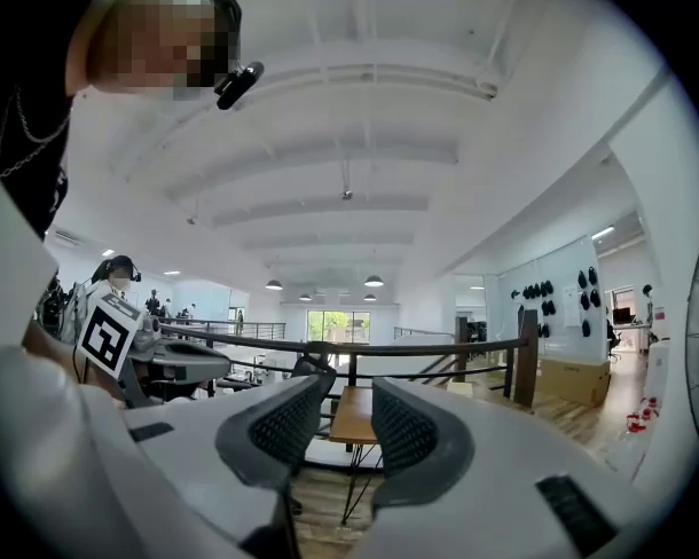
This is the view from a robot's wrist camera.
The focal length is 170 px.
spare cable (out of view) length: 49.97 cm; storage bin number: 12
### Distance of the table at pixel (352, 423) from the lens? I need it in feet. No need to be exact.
2

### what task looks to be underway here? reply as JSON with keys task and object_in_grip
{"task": "unclear, possibly someone handling or setting up the gripper", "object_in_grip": null}

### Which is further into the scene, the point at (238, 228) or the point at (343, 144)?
point at (238, 228)

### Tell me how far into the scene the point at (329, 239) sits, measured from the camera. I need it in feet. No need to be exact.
16

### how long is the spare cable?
The spare cable is 49.97 cm long.

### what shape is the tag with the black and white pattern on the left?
It's a flat square.

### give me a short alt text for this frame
Fisheye view from a gripper in a bright white loft-style room, with people on the left and a dark railing ahead.

